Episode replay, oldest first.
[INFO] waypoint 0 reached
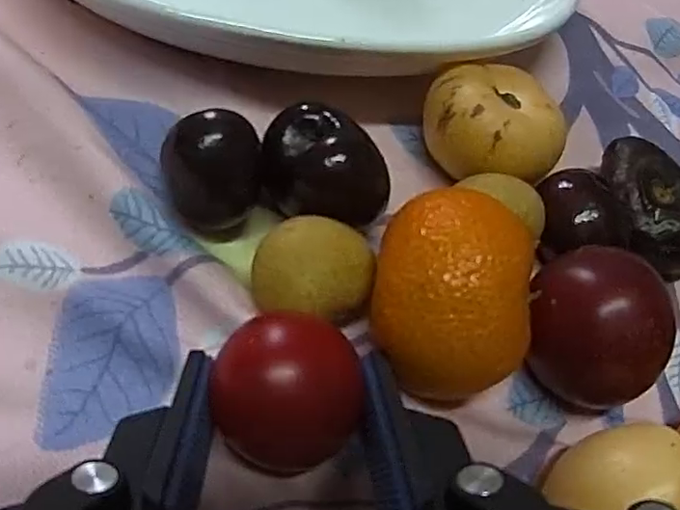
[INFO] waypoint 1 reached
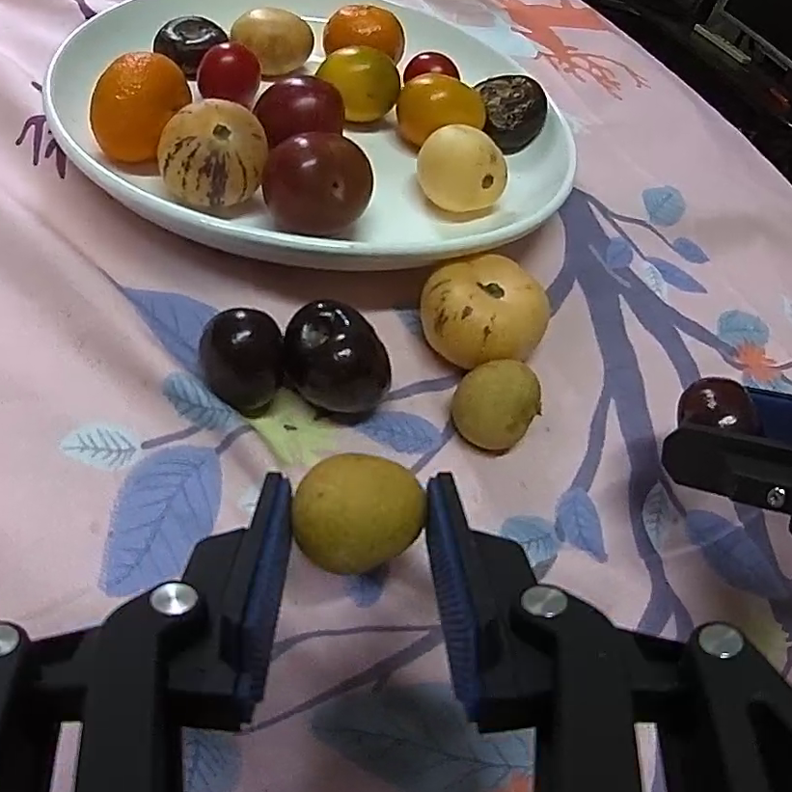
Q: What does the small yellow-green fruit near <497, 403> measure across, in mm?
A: 26
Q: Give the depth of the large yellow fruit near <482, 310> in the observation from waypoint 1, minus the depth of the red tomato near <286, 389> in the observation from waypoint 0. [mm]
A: 86
